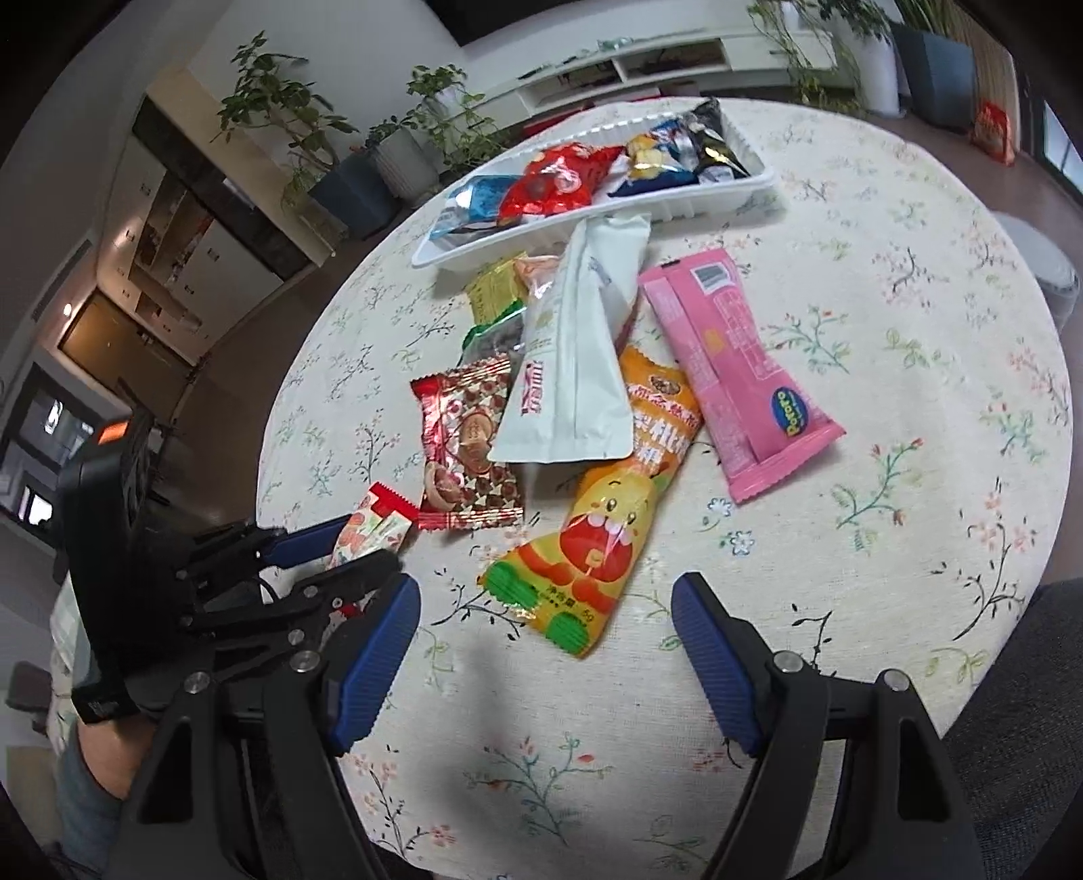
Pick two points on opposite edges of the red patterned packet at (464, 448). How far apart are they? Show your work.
Real span ≈ 7.1 cm
Opposite edges: (457, 368), (471, 529)
Apparent span = √((471 − 457)² + (529 − 368)²) = 162 px
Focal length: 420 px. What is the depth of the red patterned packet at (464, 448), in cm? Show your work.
Depth = focal length × real span / apparent span = 420 × 7.1 / 162 = 18.4 cm
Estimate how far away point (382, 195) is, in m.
1.979
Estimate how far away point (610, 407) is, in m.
0.143
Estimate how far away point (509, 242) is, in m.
0.261
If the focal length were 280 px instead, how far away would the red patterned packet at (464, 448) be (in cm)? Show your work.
Depth = focal length × real span / apparent span = 280 × 7.1 / 162 = 12.3 cm
